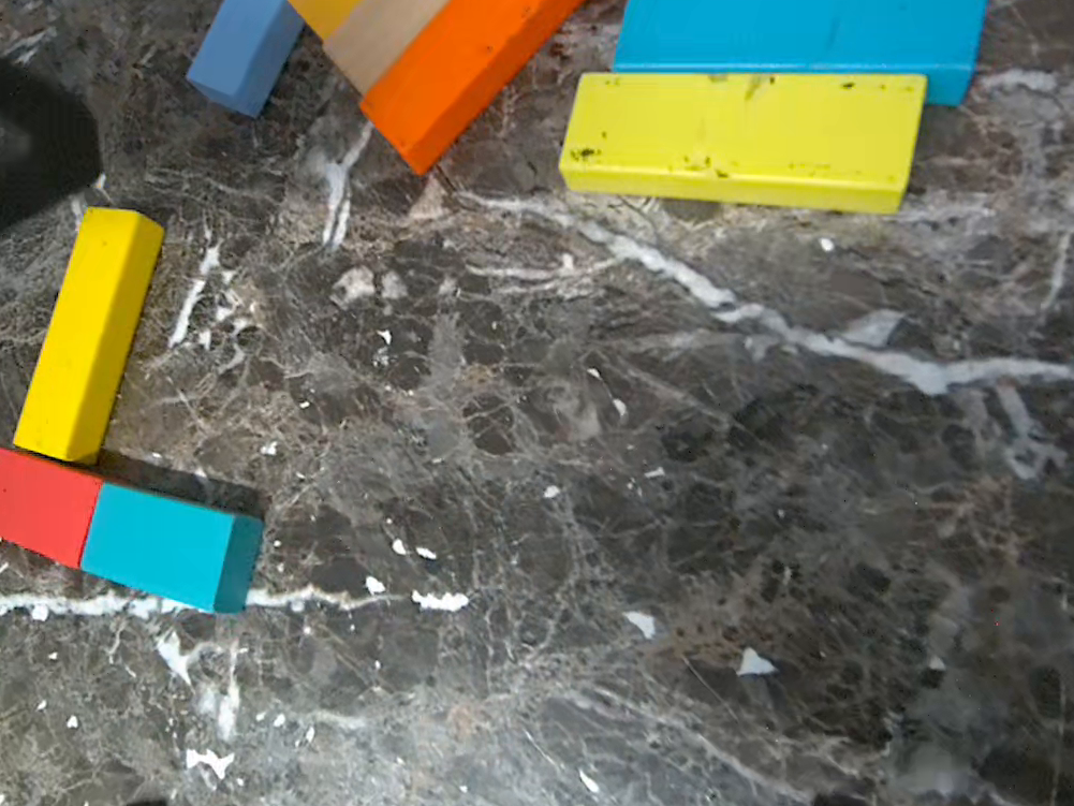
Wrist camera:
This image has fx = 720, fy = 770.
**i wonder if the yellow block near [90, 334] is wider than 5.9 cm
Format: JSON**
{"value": false}

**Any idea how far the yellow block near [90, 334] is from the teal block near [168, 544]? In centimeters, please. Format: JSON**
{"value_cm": 8.7}

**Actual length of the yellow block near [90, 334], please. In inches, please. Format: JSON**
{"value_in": 3.5}

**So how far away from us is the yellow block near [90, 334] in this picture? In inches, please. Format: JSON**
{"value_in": 10.6}

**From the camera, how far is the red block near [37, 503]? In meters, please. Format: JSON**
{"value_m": 0.261}

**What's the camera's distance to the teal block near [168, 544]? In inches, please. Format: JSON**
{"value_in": 9.2}

